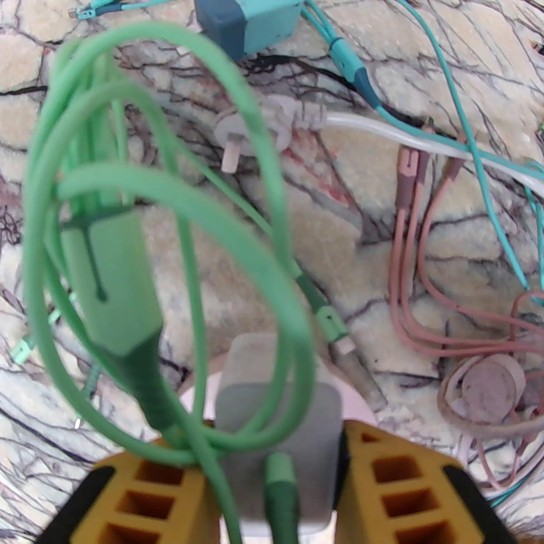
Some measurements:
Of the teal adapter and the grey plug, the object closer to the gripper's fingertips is the grey plug.
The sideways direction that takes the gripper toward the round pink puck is right.
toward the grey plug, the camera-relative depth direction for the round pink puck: closer
